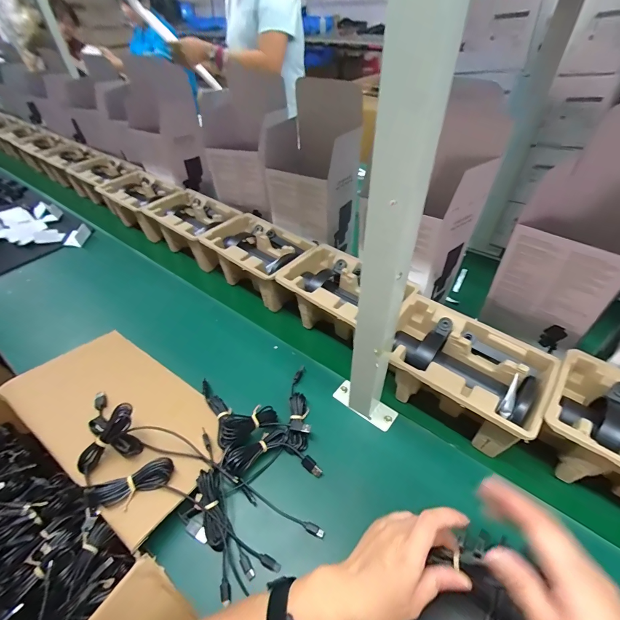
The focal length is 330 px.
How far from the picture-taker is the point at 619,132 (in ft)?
1.474

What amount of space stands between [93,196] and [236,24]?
78.4 cm

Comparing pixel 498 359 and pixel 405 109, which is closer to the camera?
pixel 405 109

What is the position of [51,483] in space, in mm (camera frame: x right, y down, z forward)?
(-416, 279, 528)

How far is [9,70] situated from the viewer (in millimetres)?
1347

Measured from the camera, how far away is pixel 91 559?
44.0cm

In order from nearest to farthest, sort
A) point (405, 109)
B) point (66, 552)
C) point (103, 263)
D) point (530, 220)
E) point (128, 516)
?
1. point (405, 109)
2. point (128, 516)
3. point (66, 552)
4. point (530, 220)
5. point (103, 263)

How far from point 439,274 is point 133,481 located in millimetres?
556

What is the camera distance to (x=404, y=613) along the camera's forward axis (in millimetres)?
276

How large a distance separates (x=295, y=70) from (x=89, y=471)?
1332 millimetres

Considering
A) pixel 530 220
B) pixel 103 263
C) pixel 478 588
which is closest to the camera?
pixel 478 588

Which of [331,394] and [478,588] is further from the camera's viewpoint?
[331,394]

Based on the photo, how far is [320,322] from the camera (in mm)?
658

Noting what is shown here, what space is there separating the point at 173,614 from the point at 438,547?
296 millimetres

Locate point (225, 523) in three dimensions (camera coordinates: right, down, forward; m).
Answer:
(-0.103, 0.260, 0.400)

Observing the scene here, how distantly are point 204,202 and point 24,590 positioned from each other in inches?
29.85

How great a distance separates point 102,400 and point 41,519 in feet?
0.617

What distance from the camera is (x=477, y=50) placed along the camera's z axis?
616 mm

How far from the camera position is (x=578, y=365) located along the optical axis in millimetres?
457

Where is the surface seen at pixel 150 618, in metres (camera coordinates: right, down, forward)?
(-0.170, 0.330, 0.351)

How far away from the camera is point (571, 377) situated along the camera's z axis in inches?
18.84

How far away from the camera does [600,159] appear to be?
47.0cm

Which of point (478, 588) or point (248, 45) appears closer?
point (478, 588)
